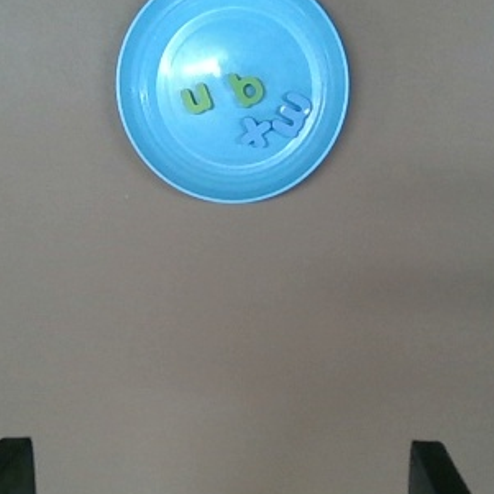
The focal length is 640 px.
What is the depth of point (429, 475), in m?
0.132
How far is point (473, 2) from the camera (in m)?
0.548
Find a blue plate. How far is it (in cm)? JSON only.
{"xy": [232, 64], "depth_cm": 55.6}
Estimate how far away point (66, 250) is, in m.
0.603
